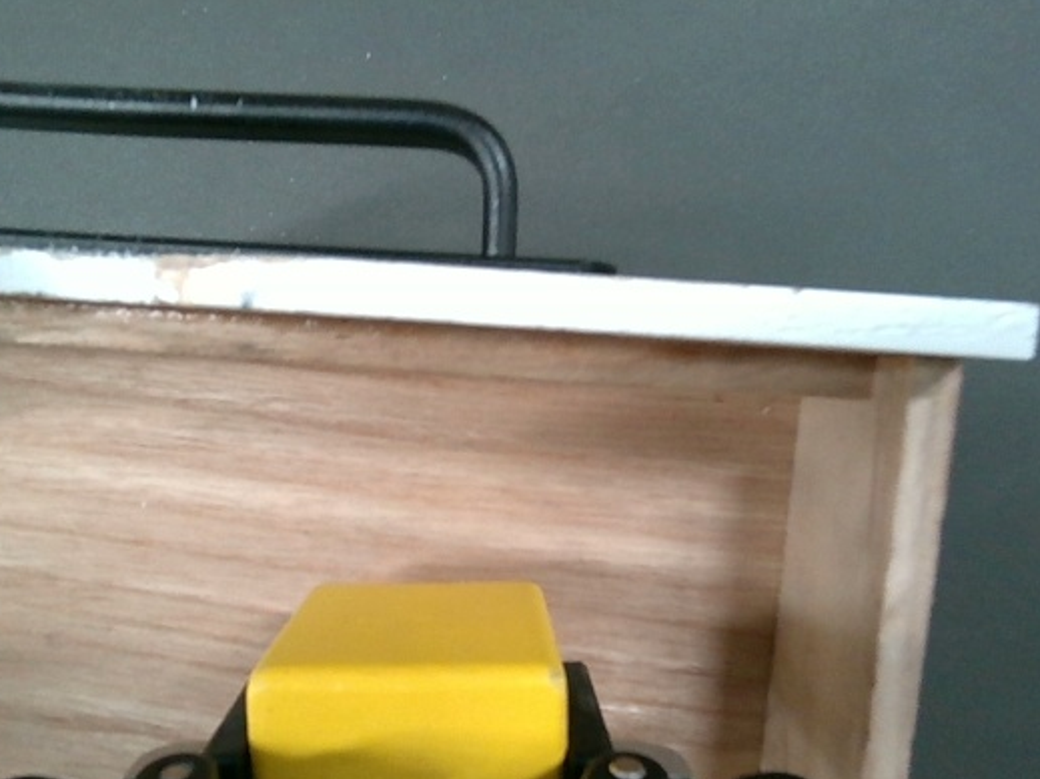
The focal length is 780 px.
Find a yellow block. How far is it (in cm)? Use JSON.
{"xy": [407, 701], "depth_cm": 12.1}
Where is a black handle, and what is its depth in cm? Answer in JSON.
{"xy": [337, 121], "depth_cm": 15.3}
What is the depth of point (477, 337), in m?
0.15
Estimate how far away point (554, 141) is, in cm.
28.8
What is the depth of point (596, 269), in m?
0.15
